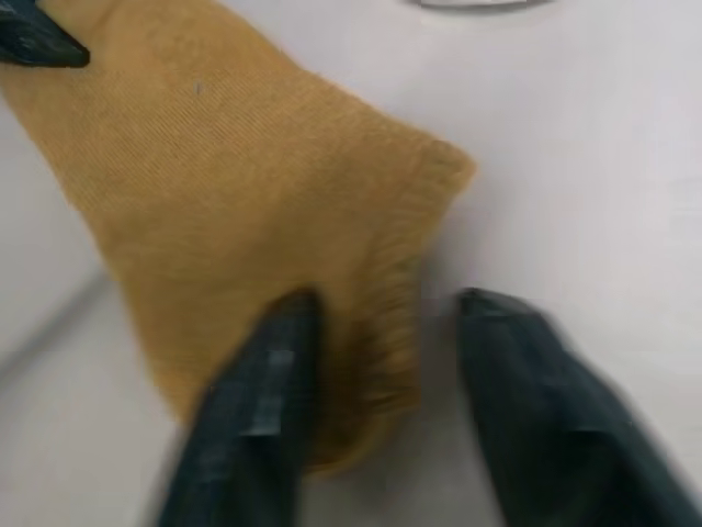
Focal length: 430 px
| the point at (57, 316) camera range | 12 centimetres |
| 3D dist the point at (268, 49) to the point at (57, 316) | 10 centimetres |
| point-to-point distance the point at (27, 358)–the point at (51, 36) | 10 centimetres |
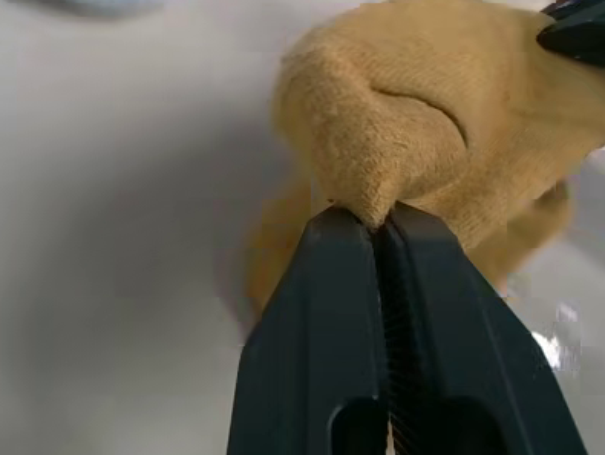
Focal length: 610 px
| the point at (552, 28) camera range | 20 centimetres |
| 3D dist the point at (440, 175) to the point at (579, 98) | 11 centimetres |
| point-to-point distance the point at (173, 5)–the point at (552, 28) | 14 centimetres |
